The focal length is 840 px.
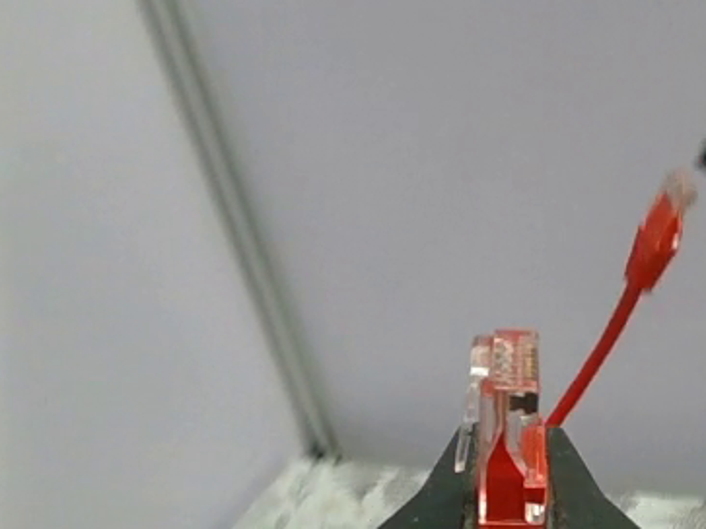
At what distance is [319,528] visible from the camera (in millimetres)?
906

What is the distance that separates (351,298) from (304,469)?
22.3 cm

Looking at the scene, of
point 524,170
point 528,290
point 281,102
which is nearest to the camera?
point 524,170

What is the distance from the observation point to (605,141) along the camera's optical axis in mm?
732

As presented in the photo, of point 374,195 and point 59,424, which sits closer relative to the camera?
point 59,424

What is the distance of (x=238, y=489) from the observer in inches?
38.87

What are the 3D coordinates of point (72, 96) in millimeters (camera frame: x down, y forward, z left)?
(-152, 850, 248)

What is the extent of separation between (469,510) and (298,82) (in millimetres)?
816

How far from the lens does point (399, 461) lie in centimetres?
104.3

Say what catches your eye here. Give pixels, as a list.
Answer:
- plug (508, 407)

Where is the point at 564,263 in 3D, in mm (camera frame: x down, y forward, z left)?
(-2, 805, -209)

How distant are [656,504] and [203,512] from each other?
0.487m

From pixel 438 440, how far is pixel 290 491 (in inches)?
7.11

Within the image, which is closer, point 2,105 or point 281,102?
point 2,105

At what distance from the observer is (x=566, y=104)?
29.07 inches

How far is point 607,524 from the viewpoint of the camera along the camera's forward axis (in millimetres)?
91

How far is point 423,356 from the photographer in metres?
0.953

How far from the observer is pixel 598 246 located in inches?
30.62
